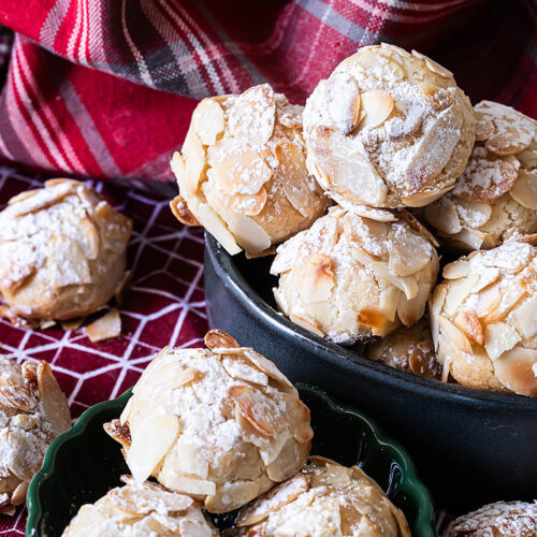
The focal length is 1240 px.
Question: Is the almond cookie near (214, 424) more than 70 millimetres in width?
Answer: No

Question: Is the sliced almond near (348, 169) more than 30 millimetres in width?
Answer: No

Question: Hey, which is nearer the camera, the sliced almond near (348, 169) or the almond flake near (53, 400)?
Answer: The sliced almond

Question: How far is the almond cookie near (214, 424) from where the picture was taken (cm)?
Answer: 25 centimetres

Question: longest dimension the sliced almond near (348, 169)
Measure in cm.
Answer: 2 centimetres

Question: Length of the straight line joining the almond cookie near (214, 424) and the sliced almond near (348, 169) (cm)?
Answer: 6 centimetres

